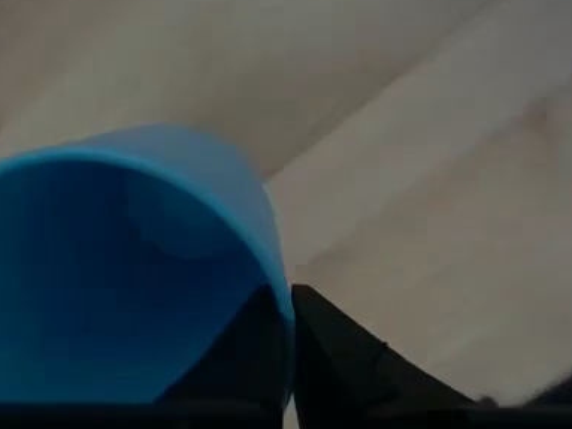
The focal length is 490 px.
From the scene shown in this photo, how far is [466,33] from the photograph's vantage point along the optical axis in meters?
0.219

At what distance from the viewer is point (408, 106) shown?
226 mm

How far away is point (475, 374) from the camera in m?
0.286

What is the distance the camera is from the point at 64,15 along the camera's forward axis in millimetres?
191

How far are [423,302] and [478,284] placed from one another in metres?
0.030

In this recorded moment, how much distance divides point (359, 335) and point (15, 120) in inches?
7.35

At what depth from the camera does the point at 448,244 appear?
0.253m

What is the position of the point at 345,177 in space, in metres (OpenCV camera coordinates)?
(0.027, -0.017, 0.232)

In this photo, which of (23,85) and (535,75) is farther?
(535,75)

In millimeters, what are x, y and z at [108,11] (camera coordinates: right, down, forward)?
(-72, -83, 192)

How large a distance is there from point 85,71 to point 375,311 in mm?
184

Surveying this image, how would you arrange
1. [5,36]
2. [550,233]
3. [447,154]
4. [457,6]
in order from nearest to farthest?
[5,36] < [457,6] < [447,154] < [550,233]

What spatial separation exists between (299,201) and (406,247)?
2.43 inches

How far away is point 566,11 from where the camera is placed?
0.729 feet

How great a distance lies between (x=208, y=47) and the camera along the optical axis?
0.203 meters

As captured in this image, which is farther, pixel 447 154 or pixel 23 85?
pixel 447 154

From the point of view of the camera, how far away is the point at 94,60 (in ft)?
0.647

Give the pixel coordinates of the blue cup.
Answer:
(94, 277)
